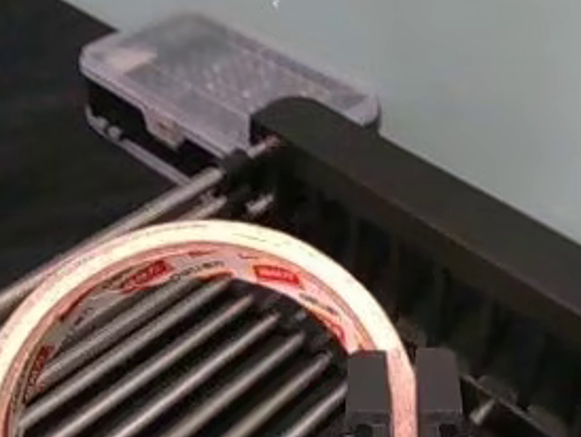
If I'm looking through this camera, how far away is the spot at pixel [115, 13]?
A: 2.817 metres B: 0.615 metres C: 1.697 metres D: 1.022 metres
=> B
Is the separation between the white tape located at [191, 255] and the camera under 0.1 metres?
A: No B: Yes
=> A
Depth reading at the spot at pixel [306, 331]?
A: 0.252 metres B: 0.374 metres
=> B
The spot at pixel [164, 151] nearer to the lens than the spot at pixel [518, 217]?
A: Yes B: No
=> B
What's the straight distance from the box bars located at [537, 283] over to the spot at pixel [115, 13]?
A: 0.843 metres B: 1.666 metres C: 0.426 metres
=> C
